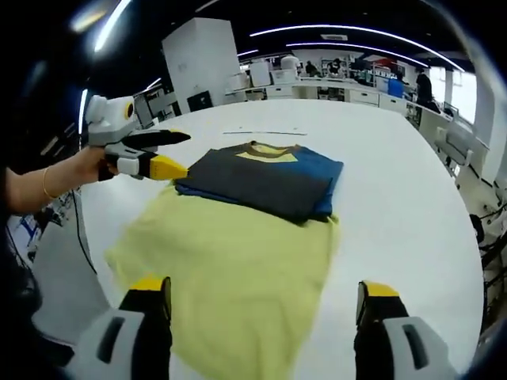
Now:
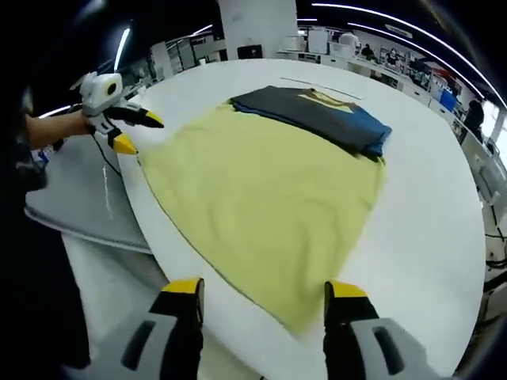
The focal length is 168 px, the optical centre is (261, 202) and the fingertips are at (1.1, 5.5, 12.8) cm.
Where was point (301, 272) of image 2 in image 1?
[258, 372]
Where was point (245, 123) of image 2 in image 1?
[187, 212]
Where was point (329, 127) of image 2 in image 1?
[270, 195]
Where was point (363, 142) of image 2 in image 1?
[308, 203]
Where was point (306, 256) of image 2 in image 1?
[260, 359]
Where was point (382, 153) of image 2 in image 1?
[331, 211]
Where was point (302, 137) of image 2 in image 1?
[244, 216]
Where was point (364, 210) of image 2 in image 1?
[314, 293]
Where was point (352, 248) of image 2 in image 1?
[306, 338]
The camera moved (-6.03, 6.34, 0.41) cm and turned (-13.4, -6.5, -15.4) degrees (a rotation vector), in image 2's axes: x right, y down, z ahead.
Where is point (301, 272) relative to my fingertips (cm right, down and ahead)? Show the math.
Same point in image 1: (258, 372)
Lens distortion: too large to triangulate
Depth ≈ 12.9 cm
Right of the camera ≈ 3.4 cm
Down from the camera ≈ 5.9 cm
Offset = (right, down, depth) - fingertips = (3.4, 5.9, 12.9) - (1.1, 5.5, 12.8) = (2.3, 0.4, 0.1) cm
Between the fingers? maybe
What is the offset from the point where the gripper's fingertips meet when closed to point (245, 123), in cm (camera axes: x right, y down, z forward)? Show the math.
Same point in image 1: (187, 212)
Lens distortion: too large to triangulate
Depth ≈ 27.1 cm
Right of the camera ≈ -2.8 cm
Down from the camera ≈ -14.1 cm
Offset = (right, down, depth) - fingertips = (-2.8, -14.1, 27.1) - (1.1, 5.5, 12.8) = (-3.9, -19.6, 14.3) cm
Between the fingers? no
